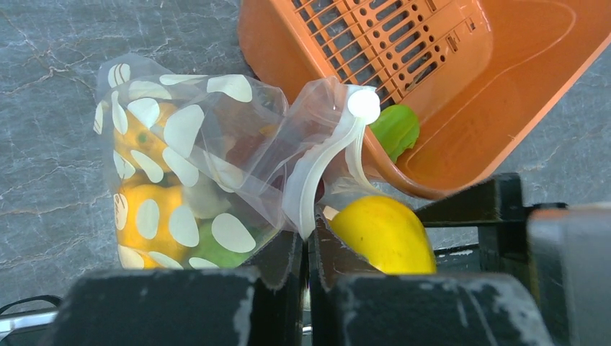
From this vantage point, how far off is point (x=223, y=48)?
Answer: About 34.1 cm
Where along the depth axis is point (x=53, y=36), counting from the camera?
Answer: About 28.4 cm
Can you see whether point (x=98, y=189) or point (x=168, y=319) is farther from the camera?
Answer: Point (x=98, y=189)
Please report the distance between the lens and point (x=271, y=68).
Answer: About 28.3 cm
What's the distance to point (x=198, y=23) from the camera position?
Answer: About 33.2 cm
